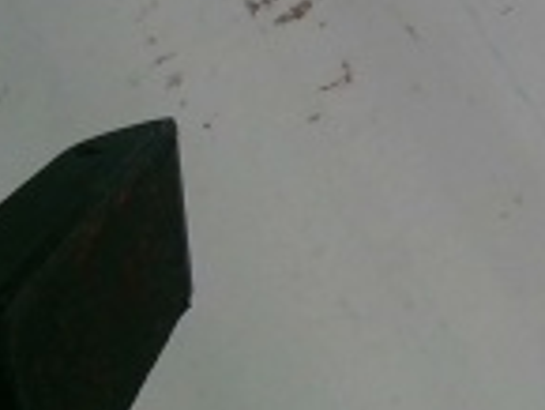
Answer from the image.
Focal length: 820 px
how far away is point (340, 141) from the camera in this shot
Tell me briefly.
Point (340, 141) has a depth from the camera of 32 centimetres.

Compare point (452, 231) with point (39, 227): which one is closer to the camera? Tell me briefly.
In the comparison between point (452, 231) and point (39, 227), the closer to the camera is point (39, 227).

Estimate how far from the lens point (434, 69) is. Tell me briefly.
Point (434, 69) sits 32 centimetres from the camera.

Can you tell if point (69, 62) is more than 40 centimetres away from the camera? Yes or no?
no

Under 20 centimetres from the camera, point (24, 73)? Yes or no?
no

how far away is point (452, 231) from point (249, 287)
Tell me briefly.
The distance separating point (249, 287) and point (452, 231) is roughly 8 centimetres.

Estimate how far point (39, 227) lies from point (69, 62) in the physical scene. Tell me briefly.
In the real scene, point (69, 62) and point (39, 227) are separated by 28 centimetres, point to point.

